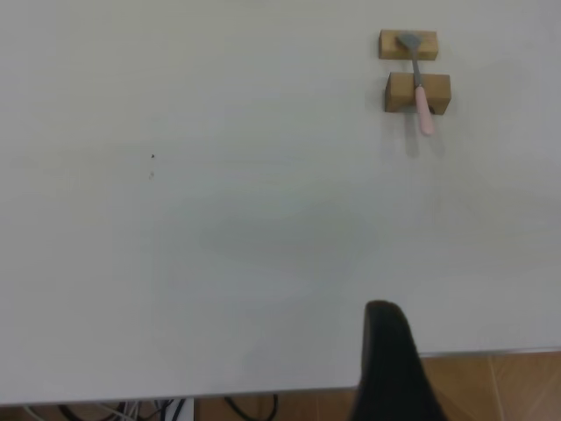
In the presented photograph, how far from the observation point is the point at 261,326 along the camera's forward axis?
0.47 metres

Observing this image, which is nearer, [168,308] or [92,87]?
[168,308]

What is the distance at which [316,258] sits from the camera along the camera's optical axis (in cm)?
49.5

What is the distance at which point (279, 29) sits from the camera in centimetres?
61.7

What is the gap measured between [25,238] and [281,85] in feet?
0.98

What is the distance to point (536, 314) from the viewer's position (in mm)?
472

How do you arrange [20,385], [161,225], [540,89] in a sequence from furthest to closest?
[540,89]
[161,225]
[20,385]

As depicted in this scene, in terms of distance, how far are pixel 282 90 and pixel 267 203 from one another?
137mm

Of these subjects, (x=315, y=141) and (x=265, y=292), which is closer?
(x=265, y=292)

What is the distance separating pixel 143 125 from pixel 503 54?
39.9cm

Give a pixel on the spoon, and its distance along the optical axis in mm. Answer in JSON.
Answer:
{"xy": [417, 84], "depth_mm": 542}

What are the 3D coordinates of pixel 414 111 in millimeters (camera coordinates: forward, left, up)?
(566, -134, 111)

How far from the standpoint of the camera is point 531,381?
1.44 m

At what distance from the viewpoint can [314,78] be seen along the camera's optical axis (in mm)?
586

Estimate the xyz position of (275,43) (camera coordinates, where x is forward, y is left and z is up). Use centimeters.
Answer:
(60.8, 1.2, 19.6)

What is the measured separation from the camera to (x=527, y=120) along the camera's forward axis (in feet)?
1.84

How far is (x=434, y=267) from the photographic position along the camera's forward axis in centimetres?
49.1

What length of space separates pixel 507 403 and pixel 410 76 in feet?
3.82
